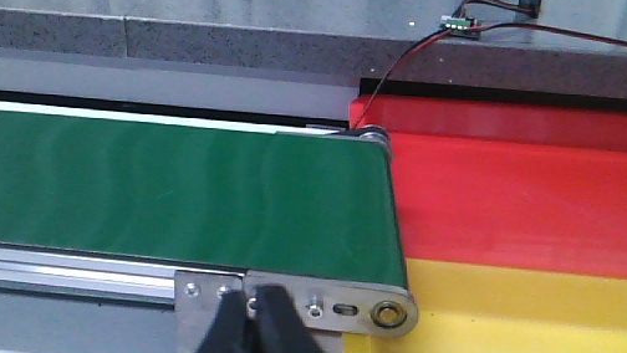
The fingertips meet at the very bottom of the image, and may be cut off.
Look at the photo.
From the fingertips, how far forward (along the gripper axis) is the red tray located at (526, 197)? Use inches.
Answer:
Around 14 inches.
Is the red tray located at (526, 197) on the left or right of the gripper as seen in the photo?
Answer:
Right.
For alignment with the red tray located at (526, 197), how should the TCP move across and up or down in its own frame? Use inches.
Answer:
Right 8 inches, down 5 inches.
